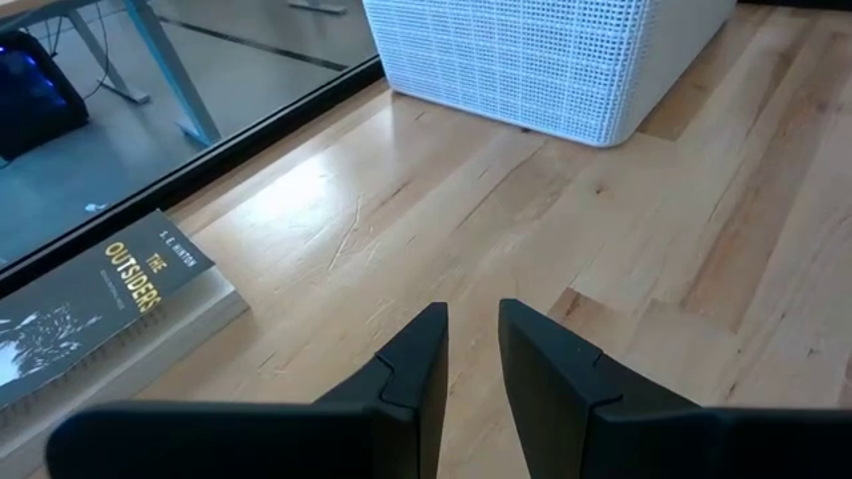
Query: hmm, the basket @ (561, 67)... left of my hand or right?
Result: Should be right.
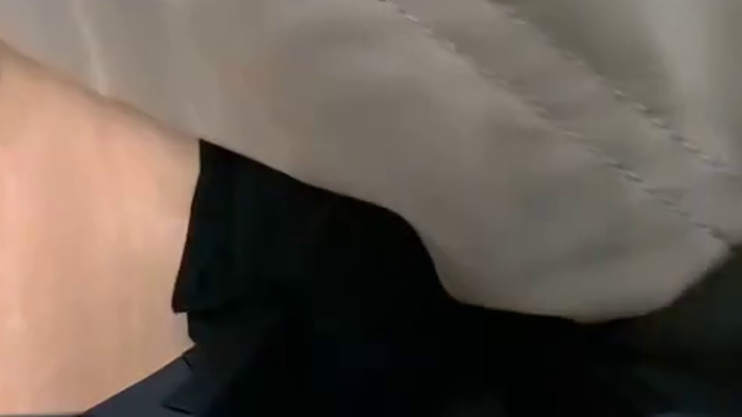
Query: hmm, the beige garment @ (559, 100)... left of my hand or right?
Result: Should be right.
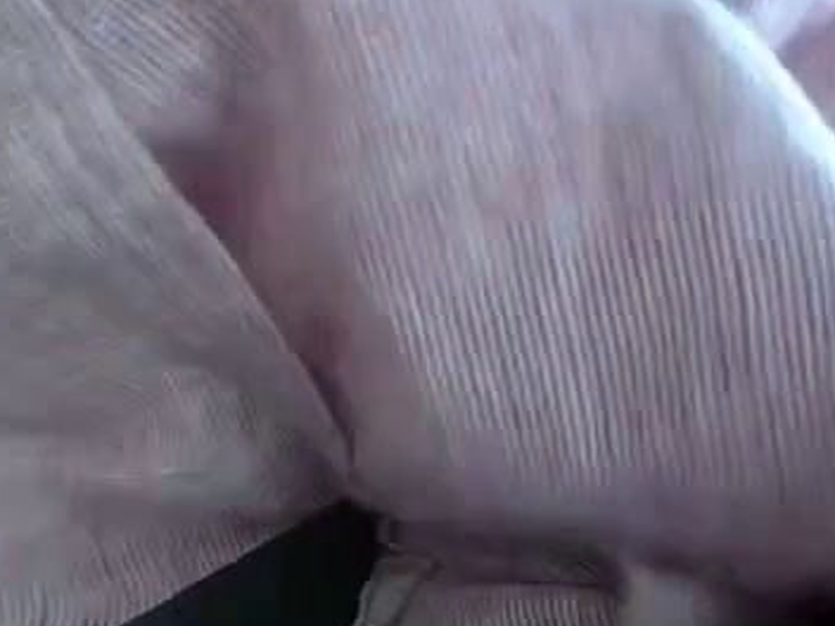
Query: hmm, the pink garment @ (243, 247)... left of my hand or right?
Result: Should be left.
